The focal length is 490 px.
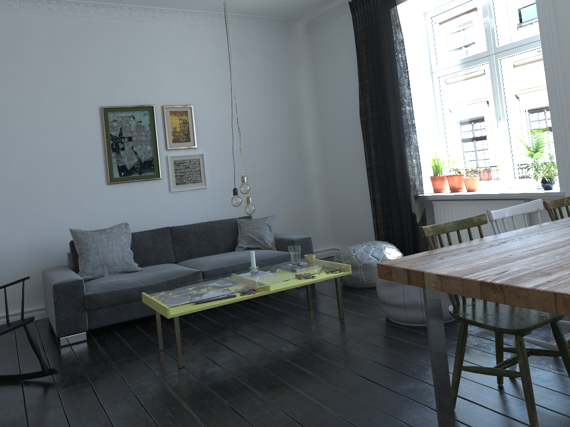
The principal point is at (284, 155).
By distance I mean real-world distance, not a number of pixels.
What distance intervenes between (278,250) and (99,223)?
184cm

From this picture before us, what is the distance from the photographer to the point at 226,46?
233 inches

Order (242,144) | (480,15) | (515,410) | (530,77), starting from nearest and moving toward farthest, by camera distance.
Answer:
1. (515,410)
2. (530,77)
3. (480,15)
4. (242,144)

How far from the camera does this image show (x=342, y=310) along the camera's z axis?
3.67 metres

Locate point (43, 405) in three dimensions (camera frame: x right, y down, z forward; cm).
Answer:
(-133, 138, 270)

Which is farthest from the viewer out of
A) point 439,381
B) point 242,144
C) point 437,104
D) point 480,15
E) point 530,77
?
point 242,144

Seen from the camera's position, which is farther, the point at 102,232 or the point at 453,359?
the point at 102,232

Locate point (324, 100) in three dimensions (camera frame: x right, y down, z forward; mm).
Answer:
(511, -714, 6381)

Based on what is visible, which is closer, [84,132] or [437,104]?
[84,132]

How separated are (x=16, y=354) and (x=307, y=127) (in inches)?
158

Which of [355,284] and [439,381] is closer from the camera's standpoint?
[439,381]

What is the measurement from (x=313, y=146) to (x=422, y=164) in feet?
5.33

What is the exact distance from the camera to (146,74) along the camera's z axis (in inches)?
212

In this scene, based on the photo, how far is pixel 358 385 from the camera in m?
2.53

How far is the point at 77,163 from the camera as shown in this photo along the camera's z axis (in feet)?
16.2

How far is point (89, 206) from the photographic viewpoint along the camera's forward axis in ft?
16.3

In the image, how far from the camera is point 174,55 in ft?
18.3

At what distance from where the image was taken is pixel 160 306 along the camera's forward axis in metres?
3.06

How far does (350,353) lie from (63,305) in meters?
2.22

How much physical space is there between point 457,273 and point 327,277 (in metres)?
1.91

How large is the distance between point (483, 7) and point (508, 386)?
3.65 meters

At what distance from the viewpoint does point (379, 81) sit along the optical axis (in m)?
5.24

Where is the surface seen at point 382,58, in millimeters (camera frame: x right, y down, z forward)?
(1030, -1024, 5199)
